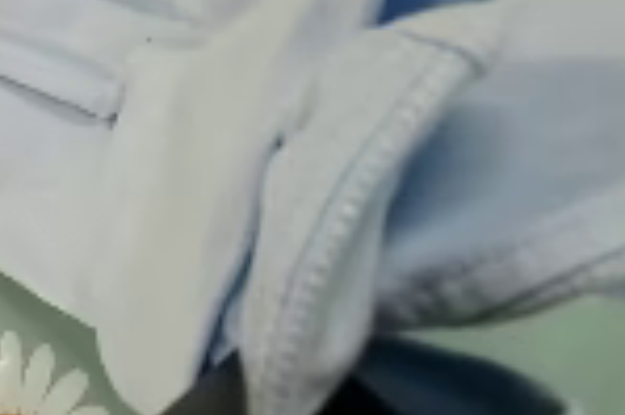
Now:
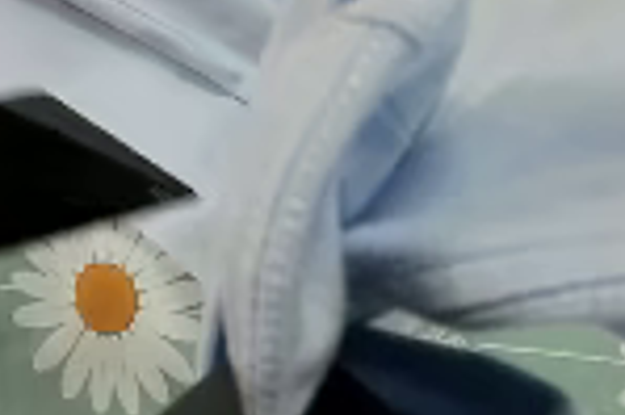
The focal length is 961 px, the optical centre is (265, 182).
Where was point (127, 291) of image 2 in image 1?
out of view
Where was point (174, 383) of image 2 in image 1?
out of view
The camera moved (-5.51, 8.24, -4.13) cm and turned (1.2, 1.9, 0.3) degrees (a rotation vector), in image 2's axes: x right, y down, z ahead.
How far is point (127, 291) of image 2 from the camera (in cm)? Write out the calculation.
Same point in image 1: out of view, so can't triangulate
Estimated depth ≈ 50.5 cm
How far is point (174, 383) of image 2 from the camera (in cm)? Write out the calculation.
Same point in image 1: out of view, so can't triangulate
Estimated depth ≈ 49.9 cm
